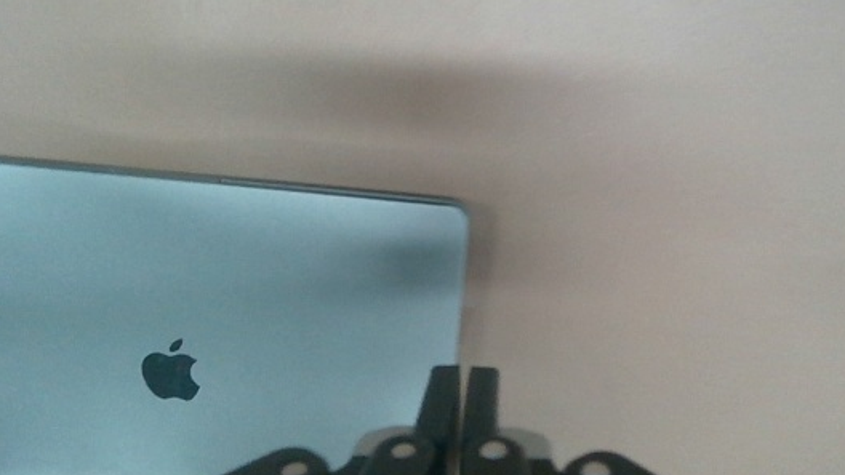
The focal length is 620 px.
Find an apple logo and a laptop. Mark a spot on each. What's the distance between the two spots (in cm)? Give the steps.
Apple logo: at (165, 373), depth ≈ 33.6 cm
Laptop: at (194, 325), depth ≈ 32.8 cm
Difference across the image ≈ 3.4 cm
Depth difference = 33.6 - 32.8 = 0.8 cm
Distance = √(difference across the image² + depth difference²) = √(3.4² + 0.8²) = 3.5 cm
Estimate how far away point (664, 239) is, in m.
0.332
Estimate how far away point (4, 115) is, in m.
0.306
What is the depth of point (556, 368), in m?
0.349
